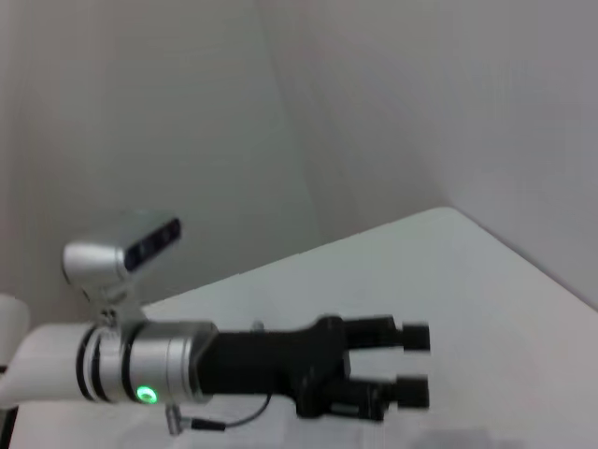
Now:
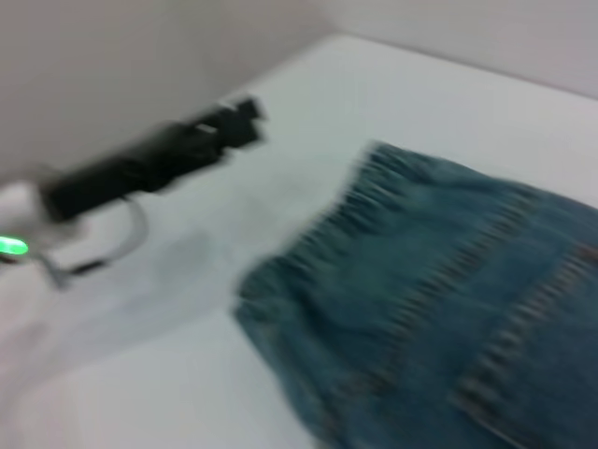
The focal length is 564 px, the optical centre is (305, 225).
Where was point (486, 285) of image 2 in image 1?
out of view
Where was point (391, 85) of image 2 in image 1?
[494, 297]
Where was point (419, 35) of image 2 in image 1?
[530, 249]
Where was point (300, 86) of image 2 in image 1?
[401, 262]
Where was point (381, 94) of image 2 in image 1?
[483, 305]
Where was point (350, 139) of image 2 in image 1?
[447, 352]
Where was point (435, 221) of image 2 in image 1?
out of view
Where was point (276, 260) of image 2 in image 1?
out of view
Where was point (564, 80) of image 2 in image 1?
out of view
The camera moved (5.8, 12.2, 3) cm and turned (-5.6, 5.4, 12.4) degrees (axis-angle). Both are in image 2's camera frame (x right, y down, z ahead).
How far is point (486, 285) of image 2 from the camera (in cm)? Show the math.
Match in image 1: out of view, so can't triangulate
Depth ≈ 34.6 cm
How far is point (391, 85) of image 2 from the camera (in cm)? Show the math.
Match in image 1: (494, 297)
Lens distortion: small
Corrected for the turn = (494, 297) rotated by (5.6, -5.4, -12.4) degrees = (441, 205)
Shift in y = 205 - 85 = 120 px
Pixels from centre = 205 - 225 = -20 px
Depth = (focal length × move down - pixels from centre × move ahead) / shift = (564 × 12.2 - (-20) × 3) / 120 = (6880.8 - (-60)) / 120 = 6940.8 / 120 = 57.8 cm
